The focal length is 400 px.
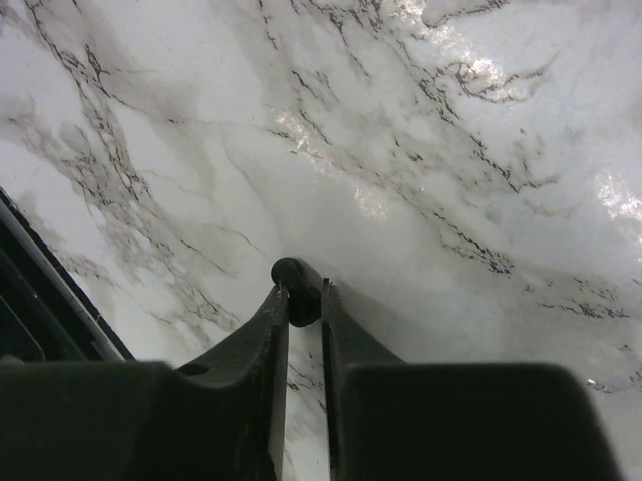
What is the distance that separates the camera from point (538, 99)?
0.117m

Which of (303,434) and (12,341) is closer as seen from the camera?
(303,434)

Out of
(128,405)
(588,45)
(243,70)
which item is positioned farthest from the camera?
(243,70)

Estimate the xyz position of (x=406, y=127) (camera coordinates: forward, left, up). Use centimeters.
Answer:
(13.2, -2.8, 3.9)

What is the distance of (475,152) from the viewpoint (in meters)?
0.126

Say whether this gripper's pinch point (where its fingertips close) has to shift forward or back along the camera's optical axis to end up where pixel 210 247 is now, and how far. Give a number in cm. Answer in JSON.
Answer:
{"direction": "forward", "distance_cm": 2.4}

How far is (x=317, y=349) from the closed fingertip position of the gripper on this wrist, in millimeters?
30

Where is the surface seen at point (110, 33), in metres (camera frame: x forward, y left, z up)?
(0.168, 0.092, 0.090)

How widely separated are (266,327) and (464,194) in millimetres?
78

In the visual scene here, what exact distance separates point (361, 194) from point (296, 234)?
3.1 centimetres

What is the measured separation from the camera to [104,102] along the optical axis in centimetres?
17.8

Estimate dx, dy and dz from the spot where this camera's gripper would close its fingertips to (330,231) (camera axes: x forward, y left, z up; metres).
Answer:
(0.002, -0.009, 0.024)

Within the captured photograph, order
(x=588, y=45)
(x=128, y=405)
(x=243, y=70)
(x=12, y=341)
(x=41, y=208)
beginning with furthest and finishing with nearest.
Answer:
1. (x=12, y=341)
2. (x=41, y=208)
3. (x=243, y=70)
4. (x=588, y=45)
5. (x=128, y=405)

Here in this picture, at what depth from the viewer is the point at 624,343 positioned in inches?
4.81

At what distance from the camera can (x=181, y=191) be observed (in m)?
0.173

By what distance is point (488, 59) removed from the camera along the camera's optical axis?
0.119 m

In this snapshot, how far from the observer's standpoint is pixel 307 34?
0.451 ft

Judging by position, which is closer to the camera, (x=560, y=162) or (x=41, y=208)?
(x=560, y=162)

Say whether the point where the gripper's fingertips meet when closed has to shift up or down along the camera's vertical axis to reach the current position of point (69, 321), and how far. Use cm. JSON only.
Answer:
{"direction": "down", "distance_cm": 2.6}

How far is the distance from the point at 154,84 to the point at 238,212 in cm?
6.5

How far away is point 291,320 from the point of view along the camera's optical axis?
0.156 metres

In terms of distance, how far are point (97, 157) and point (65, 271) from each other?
0.235 feet

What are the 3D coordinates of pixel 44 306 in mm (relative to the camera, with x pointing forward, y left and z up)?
(228, 163, -37)

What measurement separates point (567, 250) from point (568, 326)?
26 millimetres

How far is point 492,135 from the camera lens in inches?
4.86

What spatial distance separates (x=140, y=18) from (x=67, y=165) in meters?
0.083

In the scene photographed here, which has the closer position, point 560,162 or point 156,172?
point 560,162
